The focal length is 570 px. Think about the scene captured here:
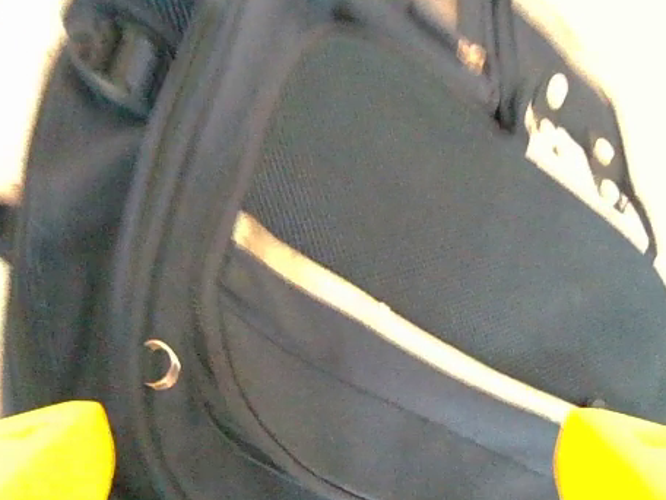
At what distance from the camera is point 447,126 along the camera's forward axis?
23.0 centimetres

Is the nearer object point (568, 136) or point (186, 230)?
point (186, 230)

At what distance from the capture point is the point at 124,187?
202mm

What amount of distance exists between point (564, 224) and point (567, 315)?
0.137 ft

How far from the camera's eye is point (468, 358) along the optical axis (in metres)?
0.210

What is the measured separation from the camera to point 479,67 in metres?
0.288

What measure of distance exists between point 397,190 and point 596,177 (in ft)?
0.553

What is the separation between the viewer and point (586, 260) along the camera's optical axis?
261mm

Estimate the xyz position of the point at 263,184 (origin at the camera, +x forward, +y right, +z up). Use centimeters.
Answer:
(18.1, -2.2, 2.0)

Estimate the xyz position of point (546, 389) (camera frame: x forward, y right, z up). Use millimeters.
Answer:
(231, 87, -57)

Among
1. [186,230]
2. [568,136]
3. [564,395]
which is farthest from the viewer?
[568,136]

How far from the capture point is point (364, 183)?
201mm

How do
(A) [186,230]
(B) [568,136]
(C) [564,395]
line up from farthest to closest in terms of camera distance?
1. (B) [568,136]
2. (C) [564,395]
3. (A) [186,230]

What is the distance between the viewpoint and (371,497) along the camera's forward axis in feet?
0.610

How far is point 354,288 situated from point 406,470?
65mm

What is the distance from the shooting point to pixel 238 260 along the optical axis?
0.566 feet

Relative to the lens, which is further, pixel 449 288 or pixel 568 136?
pixel 568 136

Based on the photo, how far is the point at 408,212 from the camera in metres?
0.209

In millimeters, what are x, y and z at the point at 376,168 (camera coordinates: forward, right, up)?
(205, 15, 29)

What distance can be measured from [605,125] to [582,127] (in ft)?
0.131

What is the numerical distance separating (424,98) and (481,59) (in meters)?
0.087

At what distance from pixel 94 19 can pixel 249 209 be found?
111 mm
